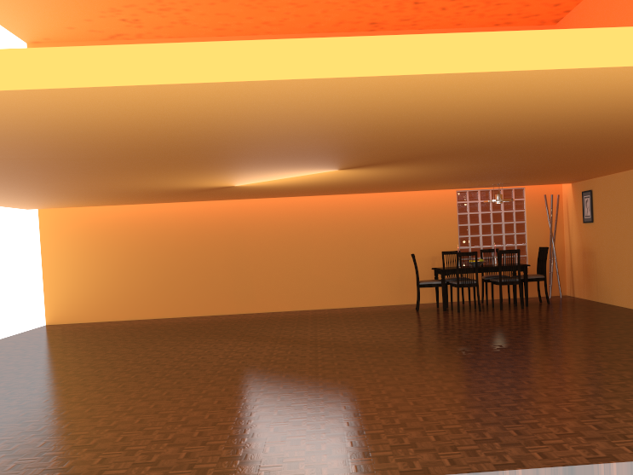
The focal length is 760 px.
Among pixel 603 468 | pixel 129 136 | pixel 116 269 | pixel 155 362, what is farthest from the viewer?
pixel 116 269

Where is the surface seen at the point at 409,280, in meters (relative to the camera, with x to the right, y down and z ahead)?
(1.43, 0.66, 11.60)

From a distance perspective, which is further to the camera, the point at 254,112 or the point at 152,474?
the point at 254,112

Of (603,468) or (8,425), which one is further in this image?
(8,425)

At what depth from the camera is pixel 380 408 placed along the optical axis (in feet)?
14.9

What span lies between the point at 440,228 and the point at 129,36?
544 centimetres

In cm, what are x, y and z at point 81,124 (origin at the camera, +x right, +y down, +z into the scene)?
(-123, -59, 409)

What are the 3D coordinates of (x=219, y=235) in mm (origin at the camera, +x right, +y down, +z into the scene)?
(-1469, -21, 11595)

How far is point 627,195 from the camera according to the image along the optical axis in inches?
361

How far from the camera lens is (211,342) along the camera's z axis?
8.30 meters

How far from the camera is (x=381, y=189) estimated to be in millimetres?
10511

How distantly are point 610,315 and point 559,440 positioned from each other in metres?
5.54

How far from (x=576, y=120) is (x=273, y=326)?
18.5ft

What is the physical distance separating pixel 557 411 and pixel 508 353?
2.16 metres

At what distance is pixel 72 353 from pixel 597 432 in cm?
590

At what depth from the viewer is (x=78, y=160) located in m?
5.66

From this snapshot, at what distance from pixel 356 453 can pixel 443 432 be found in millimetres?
543

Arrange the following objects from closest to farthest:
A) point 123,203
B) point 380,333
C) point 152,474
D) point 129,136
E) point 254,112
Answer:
point 152,474, point 254,112, point 129,136, point 380,333, point 123,203

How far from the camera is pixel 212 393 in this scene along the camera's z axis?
536 centimetres

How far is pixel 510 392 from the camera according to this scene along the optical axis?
15.6ft

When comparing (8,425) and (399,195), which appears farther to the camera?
(399,195)

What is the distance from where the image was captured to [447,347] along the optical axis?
6.88 m

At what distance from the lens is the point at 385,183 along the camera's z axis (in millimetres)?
9414
